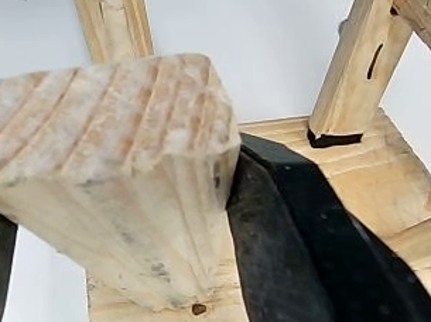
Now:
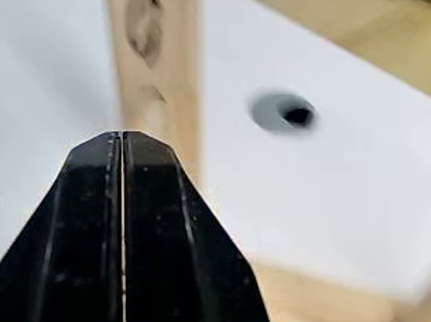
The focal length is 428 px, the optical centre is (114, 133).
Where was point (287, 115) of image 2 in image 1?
hidden
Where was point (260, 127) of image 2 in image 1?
hidden
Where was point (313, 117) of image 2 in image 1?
hidden
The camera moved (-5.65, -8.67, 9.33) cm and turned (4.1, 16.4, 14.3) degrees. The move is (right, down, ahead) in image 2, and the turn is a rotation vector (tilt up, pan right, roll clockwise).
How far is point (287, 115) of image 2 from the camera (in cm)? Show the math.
Same point in image 1: hidden, so can't triangulate
Depth ≈ 39.6 cm
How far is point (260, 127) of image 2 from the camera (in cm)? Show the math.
Same point in image 1: hidden, so can't triangulate
Depth ≈ 38.3 cm
